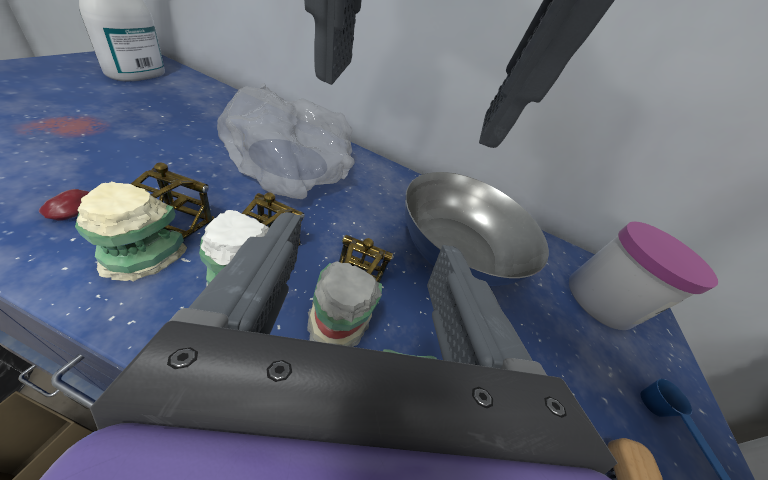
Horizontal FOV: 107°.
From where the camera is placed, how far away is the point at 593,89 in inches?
16.61

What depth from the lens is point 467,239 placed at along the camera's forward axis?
18.78 inches

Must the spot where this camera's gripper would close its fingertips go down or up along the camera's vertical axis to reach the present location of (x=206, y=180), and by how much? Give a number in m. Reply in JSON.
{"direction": "up", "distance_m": 0.093}

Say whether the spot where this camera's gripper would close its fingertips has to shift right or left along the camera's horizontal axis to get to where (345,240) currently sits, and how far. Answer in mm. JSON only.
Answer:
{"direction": "left", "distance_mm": 36}

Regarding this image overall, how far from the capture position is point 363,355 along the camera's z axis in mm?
64

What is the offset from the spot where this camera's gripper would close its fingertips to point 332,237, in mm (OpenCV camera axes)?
(-65, -10, 250)

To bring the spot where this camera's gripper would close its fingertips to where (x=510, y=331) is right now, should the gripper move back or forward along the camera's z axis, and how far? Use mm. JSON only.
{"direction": "back", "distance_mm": 54}

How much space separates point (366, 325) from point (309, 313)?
6.4 centimetres

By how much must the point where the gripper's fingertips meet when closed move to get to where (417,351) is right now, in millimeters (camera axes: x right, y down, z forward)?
(46, 118, 165)

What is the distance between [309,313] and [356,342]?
6.0cm

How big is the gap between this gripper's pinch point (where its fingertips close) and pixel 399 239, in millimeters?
287

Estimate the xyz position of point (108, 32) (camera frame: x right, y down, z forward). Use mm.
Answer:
(-462, -348, 476)

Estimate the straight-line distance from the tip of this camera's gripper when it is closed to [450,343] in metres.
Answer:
0.062

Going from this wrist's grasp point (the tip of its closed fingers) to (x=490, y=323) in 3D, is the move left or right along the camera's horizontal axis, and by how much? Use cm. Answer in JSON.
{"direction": "right", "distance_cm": 4.6}

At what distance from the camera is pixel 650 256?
14.15 inches

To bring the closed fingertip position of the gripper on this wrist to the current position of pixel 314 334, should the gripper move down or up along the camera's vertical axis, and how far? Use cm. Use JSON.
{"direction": "down", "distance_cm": 8.6}

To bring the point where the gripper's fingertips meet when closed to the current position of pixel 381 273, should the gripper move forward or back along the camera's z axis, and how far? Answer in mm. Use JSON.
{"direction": "forward", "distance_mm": 192}

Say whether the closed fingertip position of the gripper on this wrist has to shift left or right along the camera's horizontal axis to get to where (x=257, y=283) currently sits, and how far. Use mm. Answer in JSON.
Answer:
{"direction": "left", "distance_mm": 32}

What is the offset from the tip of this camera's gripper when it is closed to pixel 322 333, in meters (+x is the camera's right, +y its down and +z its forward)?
(-0.052, 0.084, 0.123)

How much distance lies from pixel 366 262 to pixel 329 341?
0.106 m
